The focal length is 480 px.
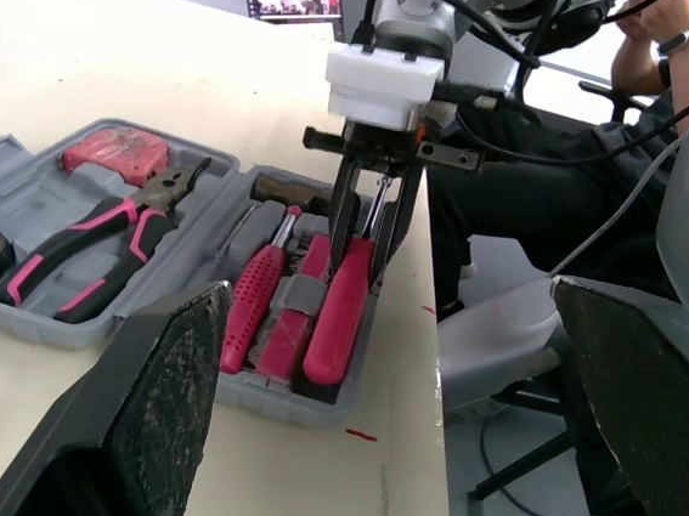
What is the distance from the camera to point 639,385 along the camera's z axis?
7.4cm

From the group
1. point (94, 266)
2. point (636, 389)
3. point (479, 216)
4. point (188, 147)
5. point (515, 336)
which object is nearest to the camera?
point (636, 389)

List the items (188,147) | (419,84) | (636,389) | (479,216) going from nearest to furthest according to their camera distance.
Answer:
(636,389)
(419,84)
(188,147)
(479,216)

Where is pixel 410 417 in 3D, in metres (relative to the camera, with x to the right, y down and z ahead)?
(0.034, 0.081, 0.243)

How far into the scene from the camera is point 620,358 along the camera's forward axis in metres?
0.079

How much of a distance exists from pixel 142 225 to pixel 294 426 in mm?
150

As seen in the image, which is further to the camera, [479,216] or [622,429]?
[479,216]

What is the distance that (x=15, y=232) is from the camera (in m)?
0.271

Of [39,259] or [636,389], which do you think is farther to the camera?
[39,259]

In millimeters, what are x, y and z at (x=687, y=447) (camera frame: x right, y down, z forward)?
(47, 26, 64)

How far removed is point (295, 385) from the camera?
8.93 inches

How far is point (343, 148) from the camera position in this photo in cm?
28.4

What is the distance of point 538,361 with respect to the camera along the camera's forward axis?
18.29 inches

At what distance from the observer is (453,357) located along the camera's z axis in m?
0.481

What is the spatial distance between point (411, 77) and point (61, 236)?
205 millimetres

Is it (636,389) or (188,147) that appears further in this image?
(188,147)

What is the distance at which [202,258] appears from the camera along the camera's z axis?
28.2 cm

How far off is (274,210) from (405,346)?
0.130m

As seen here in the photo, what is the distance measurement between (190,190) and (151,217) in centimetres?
4.3

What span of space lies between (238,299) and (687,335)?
218mm

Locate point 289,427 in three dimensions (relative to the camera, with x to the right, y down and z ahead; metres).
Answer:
(-0.025, 0.080, 0.225)

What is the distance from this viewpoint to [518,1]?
0.318m

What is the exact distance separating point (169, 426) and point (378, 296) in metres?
0.215
